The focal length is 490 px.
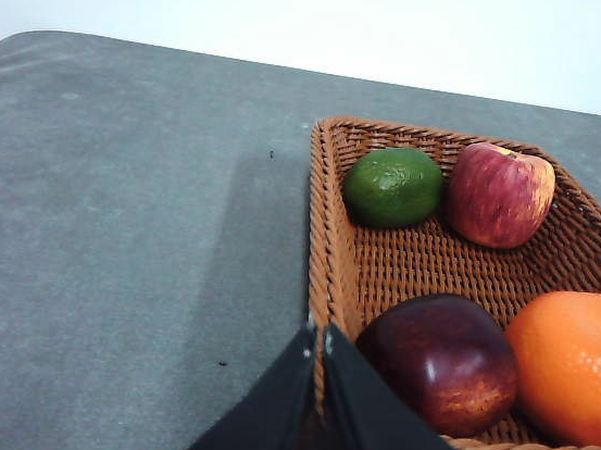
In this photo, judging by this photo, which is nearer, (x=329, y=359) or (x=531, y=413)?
(x=329, y=359)

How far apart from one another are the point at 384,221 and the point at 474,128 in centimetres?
33.0

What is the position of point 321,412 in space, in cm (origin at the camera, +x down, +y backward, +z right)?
(4.7, -12.3, 0.5)

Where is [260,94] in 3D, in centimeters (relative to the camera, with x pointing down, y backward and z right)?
(-15.9, -60.1, -4.9)

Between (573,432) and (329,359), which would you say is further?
(573,432)

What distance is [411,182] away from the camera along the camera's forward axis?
0.335 meters

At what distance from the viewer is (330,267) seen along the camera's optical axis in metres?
0.232

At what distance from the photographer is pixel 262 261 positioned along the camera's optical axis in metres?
0.332

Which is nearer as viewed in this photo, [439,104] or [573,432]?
[573,432]

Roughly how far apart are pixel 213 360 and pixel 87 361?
0.198 feet

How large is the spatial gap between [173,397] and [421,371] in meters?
0.120

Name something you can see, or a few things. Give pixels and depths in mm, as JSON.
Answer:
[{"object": "dark purple fruit", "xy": [441, 361], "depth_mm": 189}, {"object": "orange", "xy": [587, 367], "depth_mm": 200}, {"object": "red apple", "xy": [499, 192], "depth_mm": 321}, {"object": "basket", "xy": [429, 266], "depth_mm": 333}]

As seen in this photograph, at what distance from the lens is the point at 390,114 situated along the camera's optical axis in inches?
23.88

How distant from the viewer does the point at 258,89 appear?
61.6 cm

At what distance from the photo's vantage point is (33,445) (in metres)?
0.211

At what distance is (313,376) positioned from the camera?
0.105m

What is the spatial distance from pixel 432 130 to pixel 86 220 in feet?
0.882

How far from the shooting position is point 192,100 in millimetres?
553
